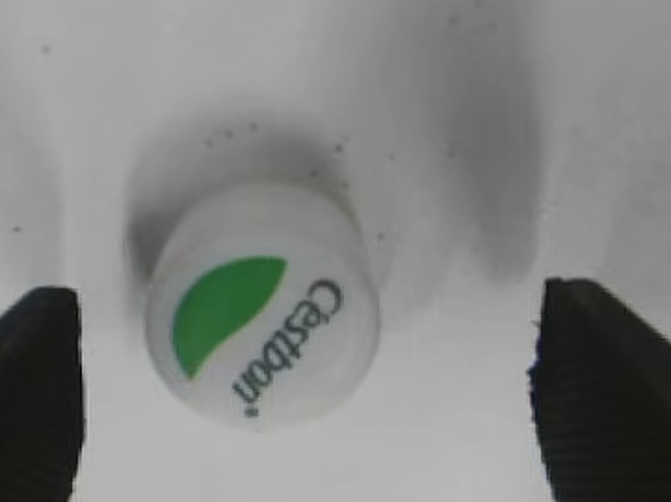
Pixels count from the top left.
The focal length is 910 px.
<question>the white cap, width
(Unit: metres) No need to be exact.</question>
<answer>0.03</answer>
